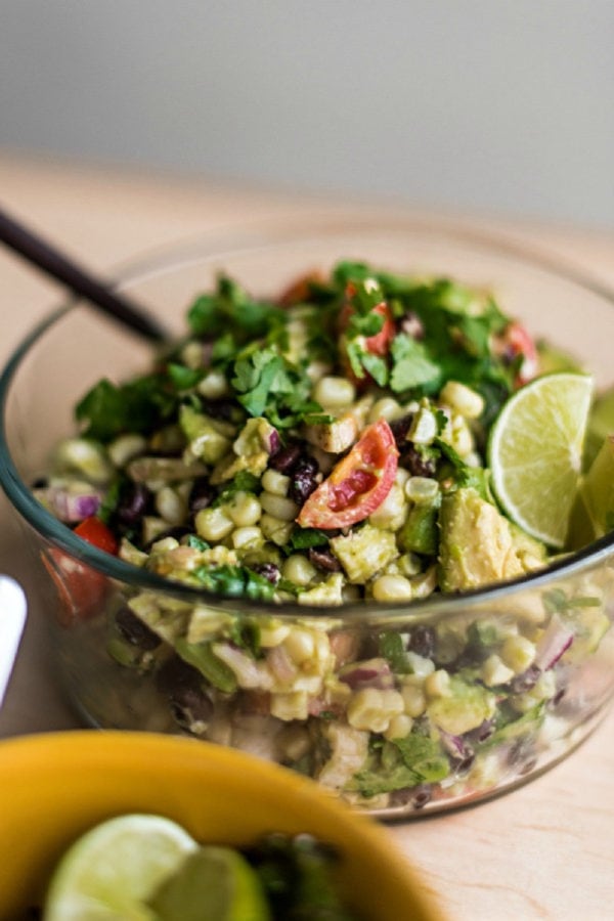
The longest side of the cherry tomato half at (354, 482) is approximately 0.030 metres.
A string stretched from the avocado chunk at (476, 543) to the diced red onion at (553, 644) would measure 0.031 metres.
Measured across, the cherry tomato half at (354, 482) comes to 0.015 metres.
Side to side, the width of the avocado chunk at (476, 543) is about 0.020 metres.
